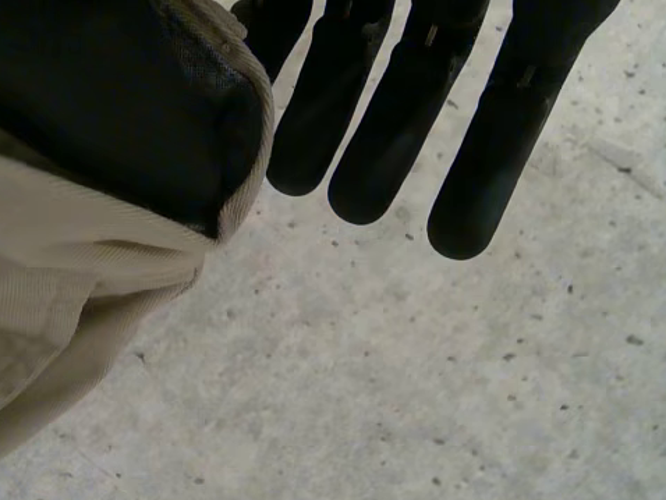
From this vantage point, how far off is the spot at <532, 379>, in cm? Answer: 42.3 cm
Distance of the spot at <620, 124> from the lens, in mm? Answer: 499 mm
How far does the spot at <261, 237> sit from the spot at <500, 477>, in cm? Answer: 25.5 cm
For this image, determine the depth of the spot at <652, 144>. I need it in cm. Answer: 49.2 cm
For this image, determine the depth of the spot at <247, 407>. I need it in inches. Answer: 16.3 in
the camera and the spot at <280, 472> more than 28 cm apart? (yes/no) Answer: Yes
